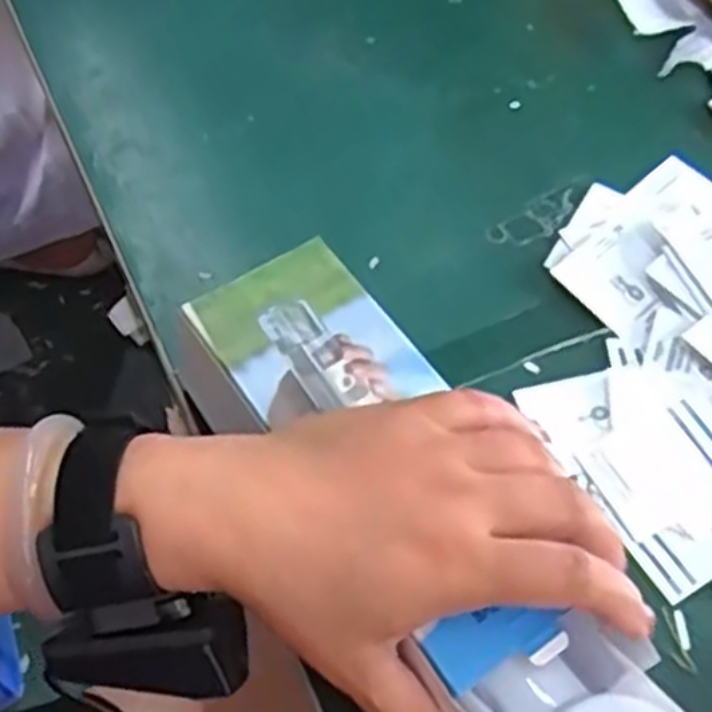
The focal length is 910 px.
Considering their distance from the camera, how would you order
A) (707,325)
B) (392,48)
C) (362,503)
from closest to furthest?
1. (362,503)
2. (707,325)
3. (392,48)

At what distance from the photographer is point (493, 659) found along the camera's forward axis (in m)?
0.324

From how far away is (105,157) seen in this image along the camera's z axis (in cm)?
50.0

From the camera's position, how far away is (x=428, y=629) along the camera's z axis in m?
0.325

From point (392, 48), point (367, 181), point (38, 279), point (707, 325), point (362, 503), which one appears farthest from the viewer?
point (38, 279)

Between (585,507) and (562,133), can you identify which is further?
(562,133)

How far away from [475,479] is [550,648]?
0.203ft

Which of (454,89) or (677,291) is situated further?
(454,89)

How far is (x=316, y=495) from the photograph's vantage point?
0.992 ft

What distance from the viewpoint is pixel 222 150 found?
506mm

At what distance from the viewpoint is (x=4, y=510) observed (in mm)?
311

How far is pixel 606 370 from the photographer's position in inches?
17.81

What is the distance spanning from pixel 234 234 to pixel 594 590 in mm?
261

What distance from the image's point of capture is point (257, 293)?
378 mm

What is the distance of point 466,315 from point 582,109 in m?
0.158

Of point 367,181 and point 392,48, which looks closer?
point 367,181

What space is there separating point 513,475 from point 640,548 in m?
0.115

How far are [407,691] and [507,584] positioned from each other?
5.2 cm

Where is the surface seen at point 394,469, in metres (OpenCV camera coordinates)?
(0.012, 0.037, 0.314)

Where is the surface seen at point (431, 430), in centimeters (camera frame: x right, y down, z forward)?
(2.6, 2.6, 33.1)

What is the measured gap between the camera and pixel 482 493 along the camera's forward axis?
0.319 meters

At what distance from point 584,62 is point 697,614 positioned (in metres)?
0.320

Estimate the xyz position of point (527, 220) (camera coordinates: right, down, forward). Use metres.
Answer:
(0.091, -0.073, 0.497)
